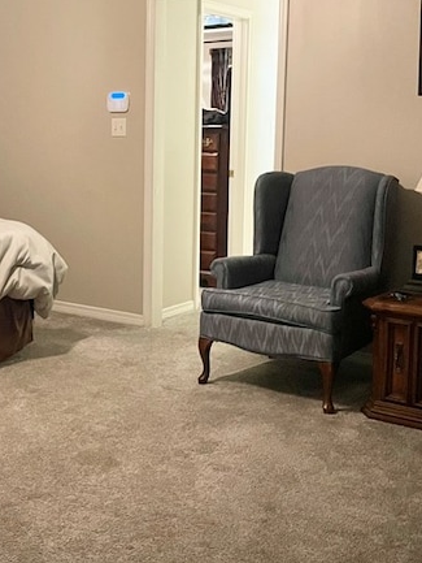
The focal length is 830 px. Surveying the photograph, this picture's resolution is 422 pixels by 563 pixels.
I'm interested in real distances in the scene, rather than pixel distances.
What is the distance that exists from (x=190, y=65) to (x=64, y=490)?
3.26 m

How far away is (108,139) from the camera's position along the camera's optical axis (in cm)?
512

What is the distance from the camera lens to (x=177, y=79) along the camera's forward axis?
5.15 meters

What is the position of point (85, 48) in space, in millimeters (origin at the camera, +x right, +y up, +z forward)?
(-793, 1467, 5118)

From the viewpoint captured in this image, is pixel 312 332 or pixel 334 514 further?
pixel 312 332

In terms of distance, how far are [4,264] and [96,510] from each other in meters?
1.71

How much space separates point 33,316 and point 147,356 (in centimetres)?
65

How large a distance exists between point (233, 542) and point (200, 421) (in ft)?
3.39

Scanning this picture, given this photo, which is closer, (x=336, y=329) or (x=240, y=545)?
(x=240, y=545)

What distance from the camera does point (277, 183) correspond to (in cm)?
434

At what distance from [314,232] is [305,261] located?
0.16 metres

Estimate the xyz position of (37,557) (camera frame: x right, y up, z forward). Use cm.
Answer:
(-50, -78, 236)

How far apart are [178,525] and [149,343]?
2201 millimetres

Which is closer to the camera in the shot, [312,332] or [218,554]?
[218,554]

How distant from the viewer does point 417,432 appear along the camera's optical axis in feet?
11.5

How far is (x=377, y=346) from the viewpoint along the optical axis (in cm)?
366

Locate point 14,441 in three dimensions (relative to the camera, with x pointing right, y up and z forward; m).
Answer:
(-0.76, -0.62, 3.20)

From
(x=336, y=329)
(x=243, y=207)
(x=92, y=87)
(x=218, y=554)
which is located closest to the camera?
(x=218, y=554)

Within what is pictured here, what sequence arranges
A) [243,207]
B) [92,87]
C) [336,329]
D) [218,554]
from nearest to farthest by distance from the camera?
[218,554] < [336,329] < [92,87] < [243,207]

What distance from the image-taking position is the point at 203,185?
6.30m

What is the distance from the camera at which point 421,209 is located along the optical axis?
164 inches

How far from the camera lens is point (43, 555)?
237cm

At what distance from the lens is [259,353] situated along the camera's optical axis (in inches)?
150
